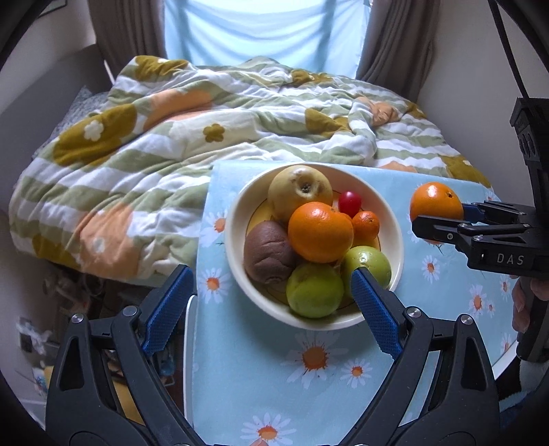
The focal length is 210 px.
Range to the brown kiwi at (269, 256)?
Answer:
189 mm
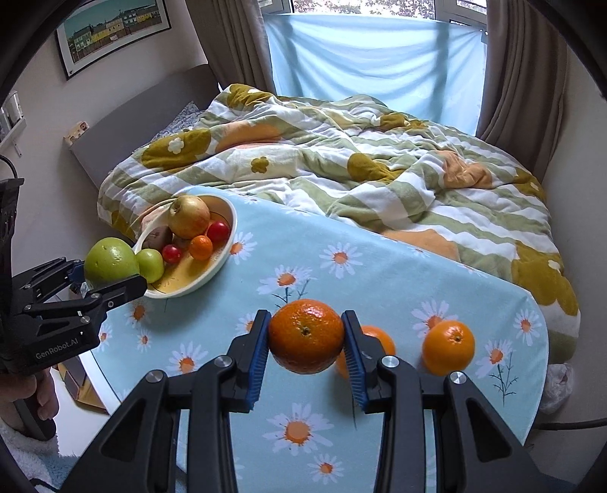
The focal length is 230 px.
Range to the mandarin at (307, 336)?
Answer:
94 mm
